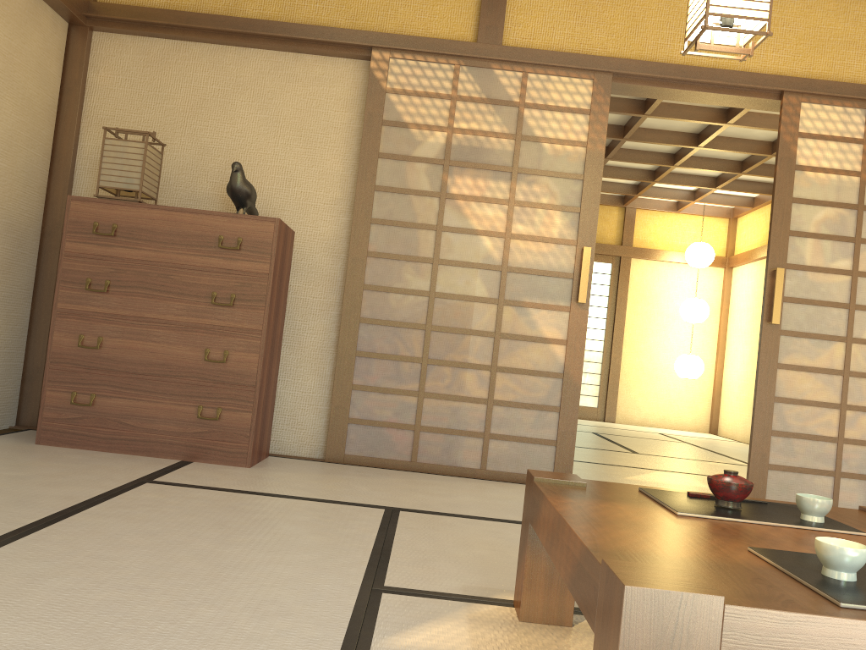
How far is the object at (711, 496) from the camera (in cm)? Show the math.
Edge pixels: (686, 494), (766, 501)
Real span ~ 19.7 cm
Span in the image = sqrt((766 - 686)**2 + (501 - 494)**2) = 80 px
Focal length ~ 750 px
Distance = focal length * real span / span in the image = 750 * 19.7 / 80 = 184.7 cm
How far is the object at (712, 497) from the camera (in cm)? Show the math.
Edge pixels: (686, 494), (766, 501)
Real span ~ 19.6 cm
Span in the image = sqrt((766 - 686)**2 + (501 - 494)**2) = 80 px
Distance = focal length * real span / span in the image = 750 * 19.6 / 80 = 183.8 cm
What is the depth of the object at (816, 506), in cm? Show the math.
Edge pixels: (795, 502), (832, 502)
Real span ~ 8.2 cm
Span in the image = 832 - 795 = 37 px
Distance = focal length * real span / span in the image = 750 * 8.2 / 37 = 166.2 cm
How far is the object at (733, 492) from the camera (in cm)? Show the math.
Edge pixels: (708, 486), (753, 486)
Real span ~ 10.3 cm
Span in the image = 753 - 708 = 45 px
Distance = focal length * real span / span in the image = 750 * 10.3 / 45 = 171.7 cm
